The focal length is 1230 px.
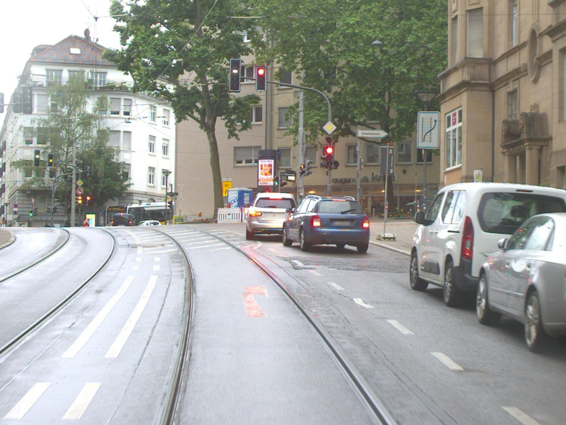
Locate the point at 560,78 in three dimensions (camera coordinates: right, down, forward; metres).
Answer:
(8.41, -4.03, 37.26)

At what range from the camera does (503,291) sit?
568 inches

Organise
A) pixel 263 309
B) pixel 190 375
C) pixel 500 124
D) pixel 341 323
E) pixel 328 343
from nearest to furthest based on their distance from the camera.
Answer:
1. pixel 190 375
2. pixel 328 343
3. pixel 341 323
4. pixel 263 309
5. pixel 500 124

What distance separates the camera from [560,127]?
37.1 m

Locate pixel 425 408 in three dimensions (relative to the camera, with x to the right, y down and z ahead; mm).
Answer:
(1002, 1371, 8647)

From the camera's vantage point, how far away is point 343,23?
71.1 m

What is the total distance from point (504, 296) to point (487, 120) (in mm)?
29713

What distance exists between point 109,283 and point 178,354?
8.09m

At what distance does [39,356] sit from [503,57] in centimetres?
3449

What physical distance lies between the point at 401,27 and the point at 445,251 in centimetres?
5170

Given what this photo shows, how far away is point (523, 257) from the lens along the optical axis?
13545mm

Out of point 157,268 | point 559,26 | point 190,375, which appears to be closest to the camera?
point 190,375

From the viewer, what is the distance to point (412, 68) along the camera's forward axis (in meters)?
67.2

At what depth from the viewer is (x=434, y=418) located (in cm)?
835

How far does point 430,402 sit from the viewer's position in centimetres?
891

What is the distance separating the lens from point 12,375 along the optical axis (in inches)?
389

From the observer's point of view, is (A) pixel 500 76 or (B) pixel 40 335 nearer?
(B) pixel 40 335

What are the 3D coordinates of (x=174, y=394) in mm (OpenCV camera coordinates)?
(-804, 1333, 9057)

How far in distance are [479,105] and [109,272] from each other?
2406 cm

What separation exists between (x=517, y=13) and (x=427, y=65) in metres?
25.4

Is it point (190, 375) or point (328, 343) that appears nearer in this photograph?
point (190, 375)

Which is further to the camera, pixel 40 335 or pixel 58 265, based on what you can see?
pixel 58 265

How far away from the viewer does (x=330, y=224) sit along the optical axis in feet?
101
